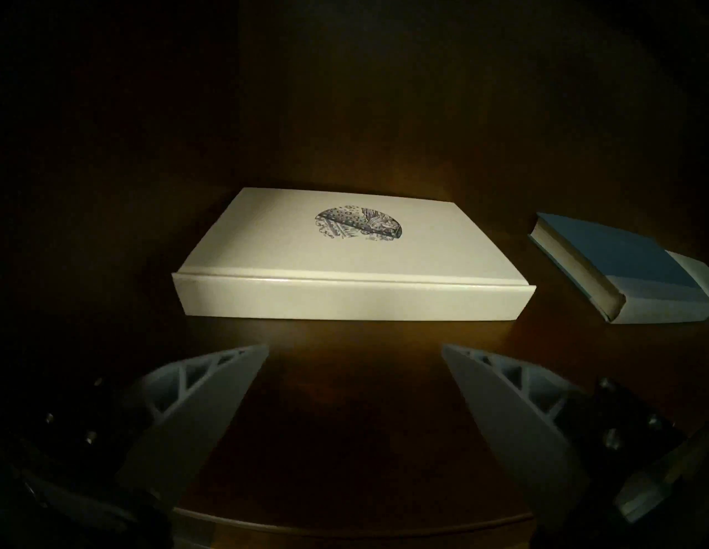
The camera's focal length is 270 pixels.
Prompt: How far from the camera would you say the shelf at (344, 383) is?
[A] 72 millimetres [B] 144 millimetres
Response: B

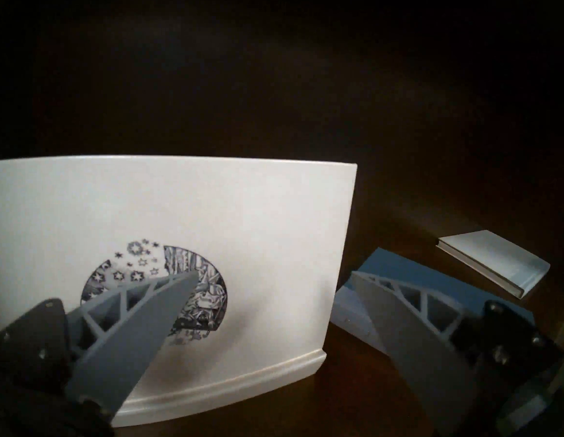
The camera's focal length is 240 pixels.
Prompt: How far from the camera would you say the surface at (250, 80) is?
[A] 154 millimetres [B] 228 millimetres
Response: B

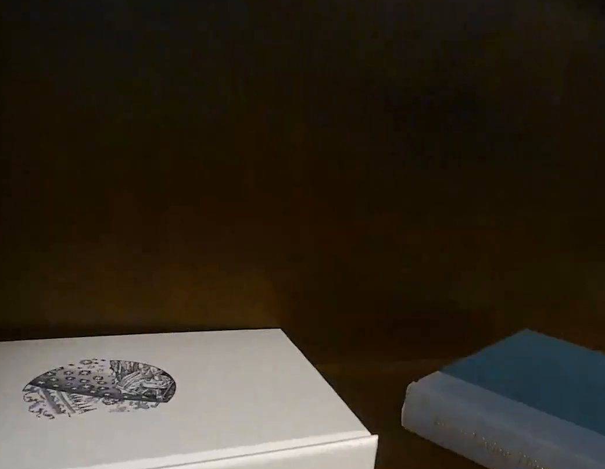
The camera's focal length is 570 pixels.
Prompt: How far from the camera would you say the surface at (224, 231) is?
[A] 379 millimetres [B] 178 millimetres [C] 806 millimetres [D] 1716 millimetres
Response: A

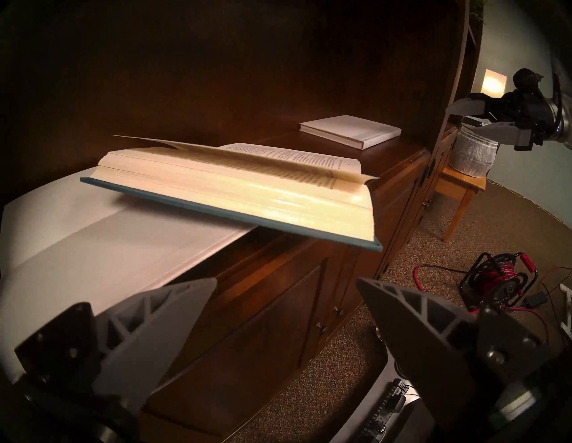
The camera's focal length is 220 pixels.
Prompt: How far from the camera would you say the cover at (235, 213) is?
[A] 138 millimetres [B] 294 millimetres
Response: A

